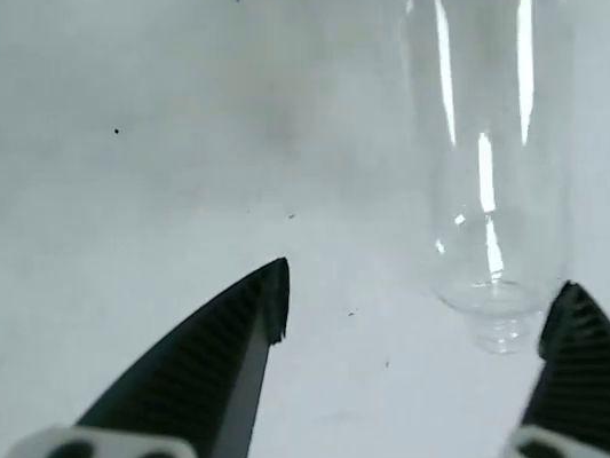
Input: What's the distance between pixel [33, 204] and pixel [44, 254]?
1) 3.7 centimeters
2) 15.9 centimeters
3) 7.6 centimeters
4) 1.8 centimeters
Output: 4
Input: Pixel [165, 171]: less than 10 centimeters from camera?
1) Yes
2) No
Output: 2
Input: Need depth of pixel [330, 184] from the camera.
1) 16.1 centimeters
2) 29.2 centimeters
3) 8.9 centimeters
Output: 1
Input: Report the depth value at pixel [33, 204].
1) 16.4 centimeters
2) 27.0 centimeters
3) 44.7 centimeters
4) 9.9 centimeters
Output: 1
Input: what depth is pixel [418, 65] at
1) 9.6 centimeters
2) 33.1 centimeters
3) 14.5 centimeters
4) 21.9 centimeters
Output: 3
